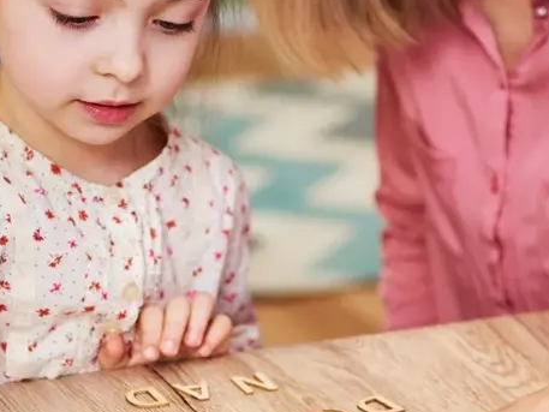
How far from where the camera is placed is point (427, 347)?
1.35 metres

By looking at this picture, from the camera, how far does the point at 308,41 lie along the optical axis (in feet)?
5.87

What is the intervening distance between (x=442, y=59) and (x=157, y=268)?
1.51ft

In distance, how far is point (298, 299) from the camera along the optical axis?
336 centimetres

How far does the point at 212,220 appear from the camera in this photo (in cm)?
151

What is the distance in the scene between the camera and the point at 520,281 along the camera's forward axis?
1745 millimetres

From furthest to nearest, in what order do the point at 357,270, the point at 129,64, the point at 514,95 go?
the point at 357,270
the point at 514,95
the point at 129,64

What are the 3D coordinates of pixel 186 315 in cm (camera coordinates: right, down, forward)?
(-7, 9, 136)

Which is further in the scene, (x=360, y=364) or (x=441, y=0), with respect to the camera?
(x=441, y=0)

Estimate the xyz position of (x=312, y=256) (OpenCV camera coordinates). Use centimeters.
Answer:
(8, 11, 357)

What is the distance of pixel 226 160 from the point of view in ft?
5.07

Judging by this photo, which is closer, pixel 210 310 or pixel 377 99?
pixel 210 310

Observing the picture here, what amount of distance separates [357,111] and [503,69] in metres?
2.88

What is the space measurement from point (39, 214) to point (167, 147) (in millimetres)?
170

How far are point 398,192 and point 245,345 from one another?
0.44m

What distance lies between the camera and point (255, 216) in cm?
380

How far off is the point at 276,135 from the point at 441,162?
2586mm

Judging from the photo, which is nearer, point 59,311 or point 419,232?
point 59,311

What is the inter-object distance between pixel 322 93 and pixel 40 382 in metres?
3.50

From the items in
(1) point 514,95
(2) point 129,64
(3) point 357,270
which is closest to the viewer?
(2) point 129,64

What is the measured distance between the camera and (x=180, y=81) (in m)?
1.34

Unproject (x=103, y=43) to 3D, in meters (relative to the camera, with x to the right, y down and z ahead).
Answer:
(-0.13, -0.13, 1.27)

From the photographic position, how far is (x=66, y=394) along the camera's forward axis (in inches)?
48.6
